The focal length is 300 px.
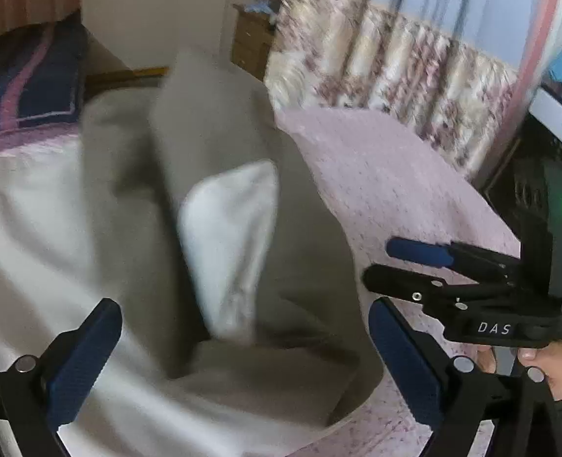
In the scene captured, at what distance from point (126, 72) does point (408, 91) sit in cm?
228.1

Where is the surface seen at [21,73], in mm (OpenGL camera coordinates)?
(-1145, 701, -844)

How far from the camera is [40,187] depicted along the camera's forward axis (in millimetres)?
211

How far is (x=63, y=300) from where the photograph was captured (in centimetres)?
16.4

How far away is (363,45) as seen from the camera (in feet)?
1.62

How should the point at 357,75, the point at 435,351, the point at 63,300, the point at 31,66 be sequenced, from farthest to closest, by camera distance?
the point at 31,66
the point at 357,75
the point at 63,300
the point at 435,351

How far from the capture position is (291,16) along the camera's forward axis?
46.1 cm

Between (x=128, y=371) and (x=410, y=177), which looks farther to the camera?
(x=410, y=177)

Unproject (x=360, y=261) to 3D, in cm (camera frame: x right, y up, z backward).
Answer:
(8.2, -3.4, -30.6)

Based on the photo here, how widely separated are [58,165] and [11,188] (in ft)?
0.18

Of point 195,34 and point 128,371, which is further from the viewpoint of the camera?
point 195,34

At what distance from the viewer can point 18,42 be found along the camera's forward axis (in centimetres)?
117.3

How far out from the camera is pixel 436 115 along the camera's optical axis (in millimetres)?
680

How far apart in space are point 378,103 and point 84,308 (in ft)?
2.25

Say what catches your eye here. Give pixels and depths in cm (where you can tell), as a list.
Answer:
- striped blanket (12, 94): 72.5 cm
- large grey-and-white garment (125, 246)
- pink floral bed sheet (366, 168): 43.0 cm

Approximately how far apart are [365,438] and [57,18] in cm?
324.9

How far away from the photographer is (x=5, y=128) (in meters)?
0.72

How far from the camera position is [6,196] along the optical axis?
18.8cm
